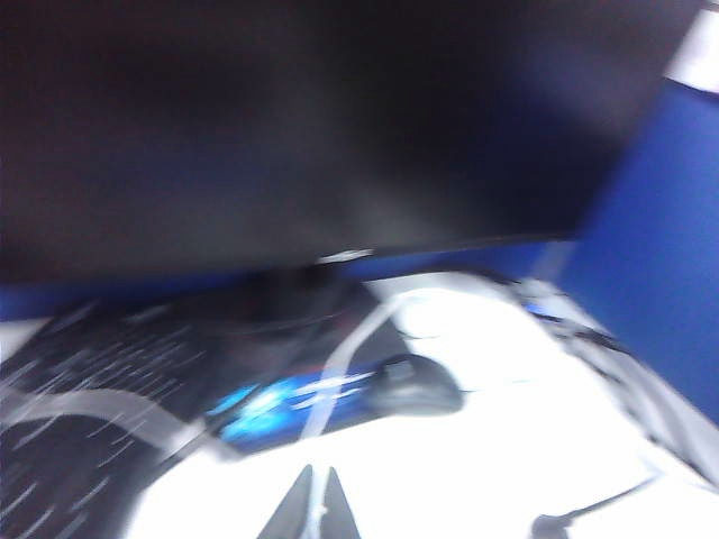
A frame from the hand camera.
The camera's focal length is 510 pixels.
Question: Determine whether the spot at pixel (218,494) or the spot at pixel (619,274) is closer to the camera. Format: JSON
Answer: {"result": "spot at pixel (218,494)"}

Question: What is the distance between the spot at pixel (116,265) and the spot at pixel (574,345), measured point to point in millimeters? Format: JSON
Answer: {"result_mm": 623}

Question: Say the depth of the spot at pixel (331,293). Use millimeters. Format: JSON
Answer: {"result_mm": 557}

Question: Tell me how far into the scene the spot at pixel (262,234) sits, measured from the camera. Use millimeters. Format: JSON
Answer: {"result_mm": 396}

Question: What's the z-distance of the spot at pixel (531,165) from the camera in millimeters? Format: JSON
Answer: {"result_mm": 483}

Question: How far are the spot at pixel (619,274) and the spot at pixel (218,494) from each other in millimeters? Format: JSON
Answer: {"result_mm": 659}

